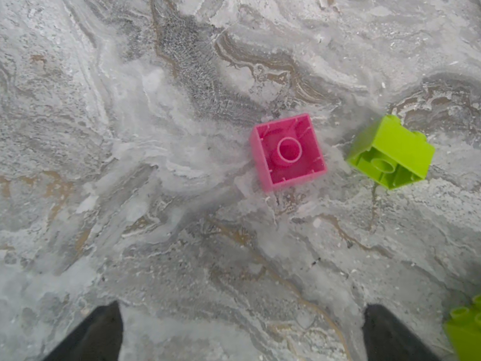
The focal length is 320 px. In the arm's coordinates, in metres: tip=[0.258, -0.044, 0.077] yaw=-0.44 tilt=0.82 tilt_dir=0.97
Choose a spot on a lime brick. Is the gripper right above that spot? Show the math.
Lime brick: pixel (391, 152)
Where the gripper would land: (218, 299)
Gap right in the picture ~ 0.083 m
Gap up in the picture ~ 0.067 m
Picture right, in the arm's axes = (cos(yaw), sin(yaw)) = (cos(-0.44), sin(-0.44)) = (0.905, -0.426)
Picture up, in the arm's axes = (-sin(yaw), cos(yaw)) = (0.426, 0.905)
Move = gap right * picture right + gap up * picture up = 0.083 * (0.905, -0.426) + 0.067 * (0.426, 0.905) = (0.104, 0.025) m
Target = tip + move = (0.258, -0.044) + (0.104, 0.025) = (0.362, -0.019) m
Distance to move = sqrt(0.104**2 + 0.025**2) = 0.107 m
Lined up (within 0.02 m)? 0.107 >= 0.02, so no
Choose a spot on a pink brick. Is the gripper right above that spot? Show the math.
Pink brick: pixel (288, 152)
Where the gripper would land: (218, 299)
Gap right in the picture ~ 0.034 m
Gap up in the picture ~ 0.070 m
Picture right, in the arm's axes = (cos(yaw), sin(yaw)) = (cos(-0.44), sin(-0.44)) = (0.905, -0.426)
Picture up, in the arm's axes = (-sin(yaw), cos(yaw)) = (0.426, 0.905)
Move = gap right * picture right + gap up * picture up = 0.034 * (0.905, -0.426) + 0.070 * (0.426, 0.905) = (0.061, 0.049) m
Target = tip + move = (0.258, -0.044) + (0.061, 0.049) = (0.319, 0.005) m
Distance to move = sqrt(0.061**2 + 0.049**2) = 0.078 m
Lined up (within 0.02 m)? 0.078 >= 0.02, so no
